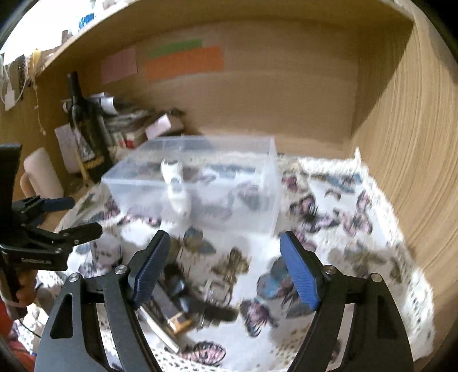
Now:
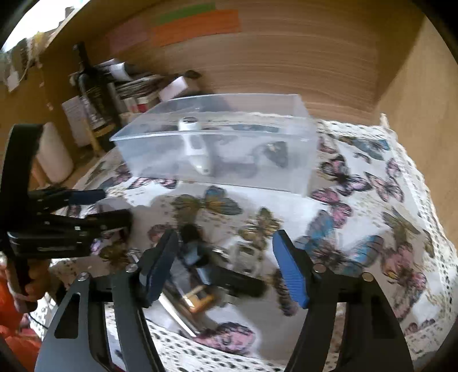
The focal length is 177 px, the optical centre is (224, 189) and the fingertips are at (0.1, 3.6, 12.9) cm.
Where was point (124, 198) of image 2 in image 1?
[114, 234]
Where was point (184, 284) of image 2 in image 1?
[168, 311]
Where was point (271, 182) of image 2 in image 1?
[243, 224]
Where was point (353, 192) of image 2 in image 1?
[318, 230]
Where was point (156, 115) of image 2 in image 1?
[141, 152]
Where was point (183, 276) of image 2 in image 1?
[167, 304]
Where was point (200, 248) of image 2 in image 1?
[181, 281]
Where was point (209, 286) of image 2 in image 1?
[188, 313]
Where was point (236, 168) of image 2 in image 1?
[212, 211]
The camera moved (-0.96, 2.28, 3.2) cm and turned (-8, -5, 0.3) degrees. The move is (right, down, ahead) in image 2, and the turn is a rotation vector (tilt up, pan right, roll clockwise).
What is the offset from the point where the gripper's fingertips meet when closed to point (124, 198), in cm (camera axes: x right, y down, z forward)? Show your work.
Match in image 1: (114, 234)
Lens distortion: too large to triangulate
Depth by eye ≈ 21.8 cm
Right of the camera ≈ -14.0 cm
Down from the camera ≈ 1.2 cm
Offset = (right, down, depth) - fingertips = (-14.0, 1.2, 21.8) - (0.1, 3.6, 12.9) = (-14.1, -2.4, 8.9) cm
Would the fingertips close on that exact spot? no
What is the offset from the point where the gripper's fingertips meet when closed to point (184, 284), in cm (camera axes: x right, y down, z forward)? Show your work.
Match in image 1: (168, 311)
Lens distortion: too large to triangulate
Depth by eye ≈ 12.4 cm
Right of the camera ≈ -3.2 cm
Down from the camera ≈ 7.5 cm
Offset = (right, down, depth) - fingertips = (-3.2, 7.5, 12.4) - (0.1, 3.6, 12.9) = (-3.3, 3.9, -0.5) cm
Would the fingertips close on that exact spot? no
